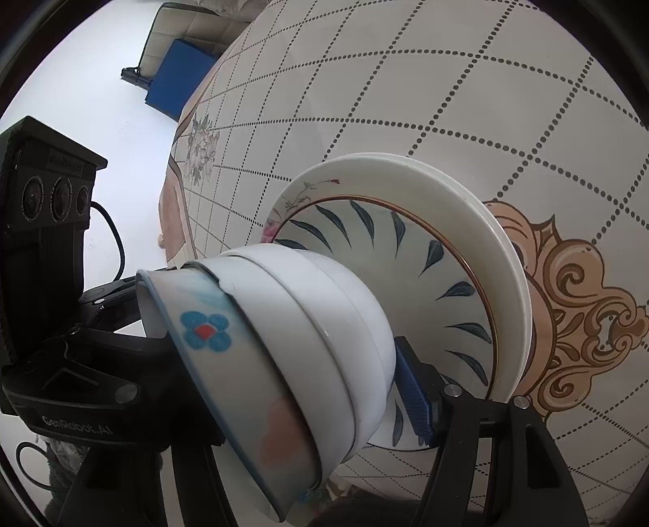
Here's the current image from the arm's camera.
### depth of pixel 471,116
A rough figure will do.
Approximately 10 centimeters

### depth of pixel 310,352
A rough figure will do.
Approximately 7 centimeters

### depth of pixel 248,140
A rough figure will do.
Approximately 25 centimeters

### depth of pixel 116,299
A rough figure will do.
Approximately 10 centimeters

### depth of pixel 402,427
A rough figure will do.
Approximately 15 centimeters

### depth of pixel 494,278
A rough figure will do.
Approximately 8 centimeters

